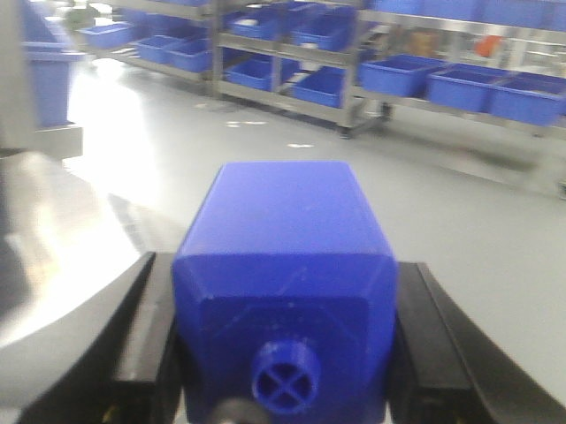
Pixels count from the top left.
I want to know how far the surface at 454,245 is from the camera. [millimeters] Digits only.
1952
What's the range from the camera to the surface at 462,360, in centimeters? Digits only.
7.8
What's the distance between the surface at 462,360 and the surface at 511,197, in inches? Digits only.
103.0
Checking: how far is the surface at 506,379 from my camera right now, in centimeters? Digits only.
7.2
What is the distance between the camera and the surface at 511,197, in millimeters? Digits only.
2366
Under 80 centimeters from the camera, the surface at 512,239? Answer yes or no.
No
